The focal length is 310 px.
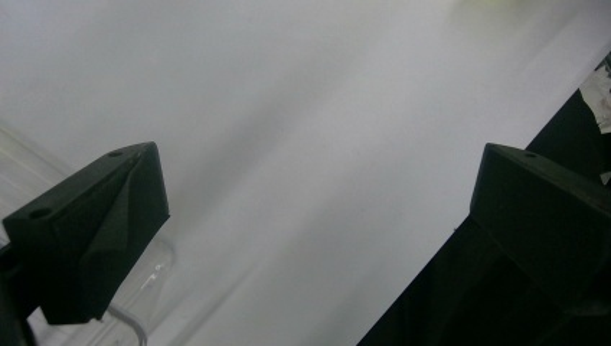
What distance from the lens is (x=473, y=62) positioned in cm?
21.7

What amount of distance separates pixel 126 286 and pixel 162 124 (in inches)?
3.76

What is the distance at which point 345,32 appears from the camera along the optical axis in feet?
0.624

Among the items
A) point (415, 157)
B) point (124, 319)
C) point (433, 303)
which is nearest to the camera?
point (124, 319)

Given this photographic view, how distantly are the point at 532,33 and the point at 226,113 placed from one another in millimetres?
226

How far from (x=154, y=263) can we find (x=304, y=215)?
93mm

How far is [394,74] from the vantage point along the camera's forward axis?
0.203 m

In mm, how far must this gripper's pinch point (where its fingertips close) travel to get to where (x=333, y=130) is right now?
94

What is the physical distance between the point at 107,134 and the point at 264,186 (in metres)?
0.089

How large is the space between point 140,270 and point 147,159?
0.129 m

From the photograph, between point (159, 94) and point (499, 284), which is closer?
point (159, 94)

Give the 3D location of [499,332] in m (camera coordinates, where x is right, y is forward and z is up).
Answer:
(0.171, 0.274, -0.140)

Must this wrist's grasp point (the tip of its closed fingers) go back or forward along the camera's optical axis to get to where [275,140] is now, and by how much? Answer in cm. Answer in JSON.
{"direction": "forward", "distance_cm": 8.1}

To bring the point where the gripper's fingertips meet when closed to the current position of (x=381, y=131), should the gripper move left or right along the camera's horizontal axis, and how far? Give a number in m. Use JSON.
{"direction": "right", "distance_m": 0.045}

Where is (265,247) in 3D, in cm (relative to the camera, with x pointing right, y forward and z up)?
(-2.5, 19.8, -4.7)

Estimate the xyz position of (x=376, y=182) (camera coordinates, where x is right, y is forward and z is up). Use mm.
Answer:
(48, 211, -6)

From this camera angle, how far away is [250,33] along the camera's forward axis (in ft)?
0.577

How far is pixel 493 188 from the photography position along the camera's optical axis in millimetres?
79

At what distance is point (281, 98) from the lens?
0.186m

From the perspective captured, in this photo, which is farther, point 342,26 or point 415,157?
point 415,157

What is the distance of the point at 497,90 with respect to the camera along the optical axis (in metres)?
0.226

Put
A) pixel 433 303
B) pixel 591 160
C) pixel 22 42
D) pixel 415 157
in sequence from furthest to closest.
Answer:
pixel 591 160
pixel 433 303
pixel 415 157
pixel 22 42

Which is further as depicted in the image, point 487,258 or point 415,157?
point 487,258

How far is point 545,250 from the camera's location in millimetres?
66

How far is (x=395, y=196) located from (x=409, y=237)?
3.4 centimetres

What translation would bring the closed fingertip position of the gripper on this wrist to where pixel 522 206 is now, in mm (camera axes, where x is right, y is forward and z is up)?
(45, -37, -12)

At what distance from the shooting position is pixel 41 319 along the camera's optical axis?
17.0 centimetres
